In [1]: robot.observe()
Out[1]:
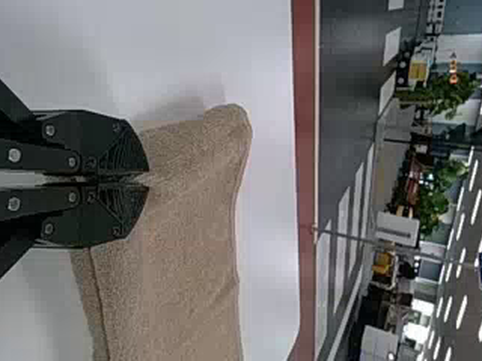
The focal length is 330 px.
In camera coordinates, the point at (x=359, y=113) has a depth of 16 ft.
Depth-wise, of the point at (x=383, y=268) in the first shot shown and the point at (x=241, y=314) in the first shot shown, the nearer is the point at (x=241, y=314) in the first shot shown.
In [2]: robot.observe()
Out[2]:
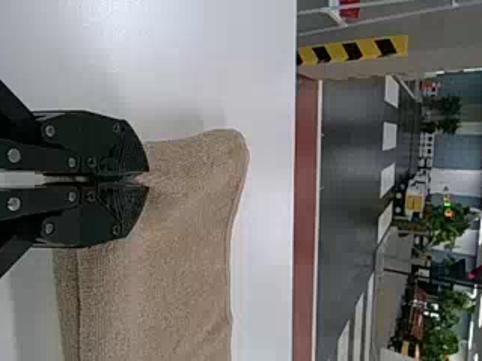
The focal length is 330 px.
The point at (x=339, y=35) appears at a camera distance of 6 ft.
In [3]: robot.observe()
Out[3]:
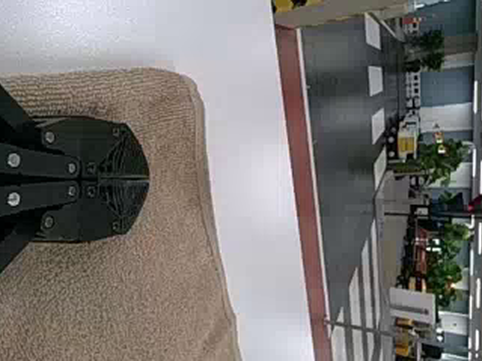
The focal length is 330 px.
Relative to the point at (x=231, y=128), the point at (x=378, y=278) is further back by 19 ft.
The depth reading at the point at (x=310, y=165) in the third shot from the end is 11 ft.
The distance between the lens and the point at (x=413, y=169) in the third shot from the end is 41 ft.
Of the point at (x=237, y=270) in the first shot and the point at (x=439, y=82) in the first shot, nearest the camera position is the point at (x=237, y=270) in the first shot.
